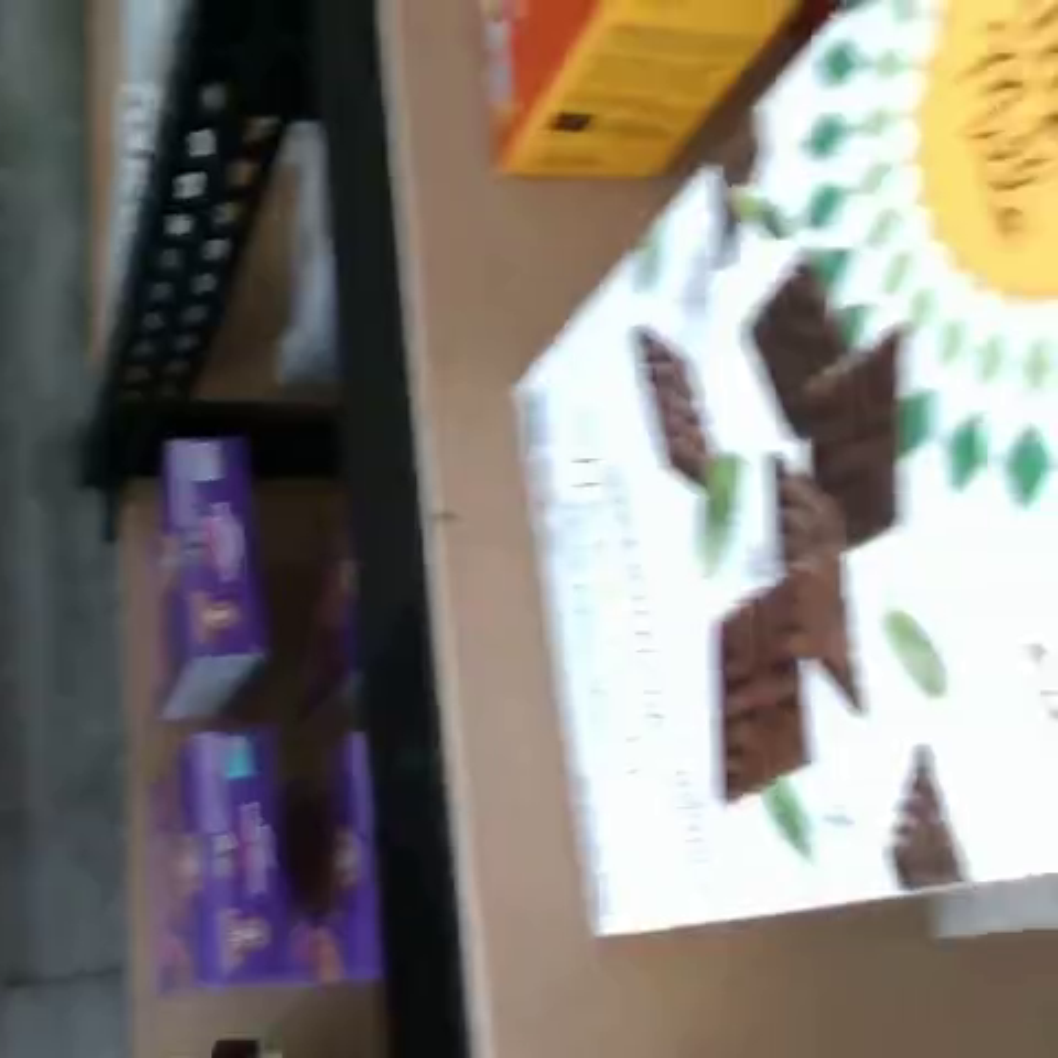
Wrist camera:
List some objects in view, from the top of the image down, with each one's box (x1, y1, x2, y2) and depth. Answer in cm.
1. orange yellow box: [483, 0, 798, 176], 34.5 cm
2. white chocolate box: [516, 0, 1058, 935], 21.9 cm
3. purple box: [161, 439, 269, 719], 78.4 cm
4. purple box: [156, 732, 289, 992], 73.6 cm
5. purple box: [289, 734, 381, 983], 80.9 cm

